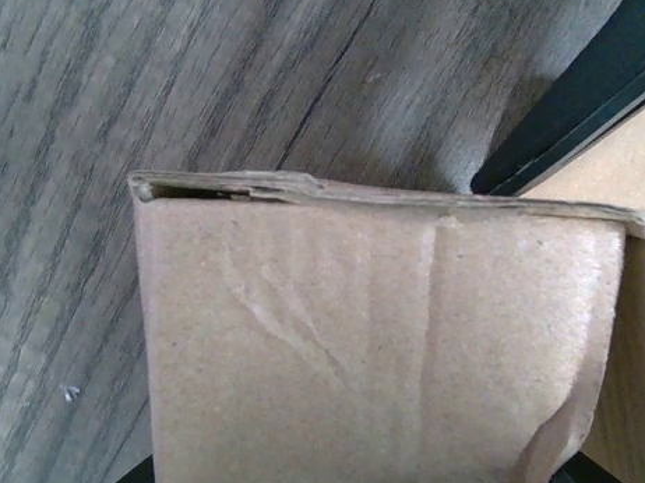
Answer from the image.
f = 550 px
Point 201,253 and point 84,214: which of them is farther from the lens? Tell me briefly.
point 84,214

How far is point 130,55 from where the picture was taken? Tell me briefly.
Roughly 15.2 cm from the viewpoint.

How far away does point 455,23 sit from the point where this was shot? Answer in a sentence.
Point 455,23 sits about 15.7 cm away.

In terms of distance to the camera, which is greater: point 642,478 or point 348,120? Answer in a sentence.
The farther one is point 348,120.

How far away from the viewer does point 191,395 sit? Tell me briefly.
Looks like 6.5 cm.

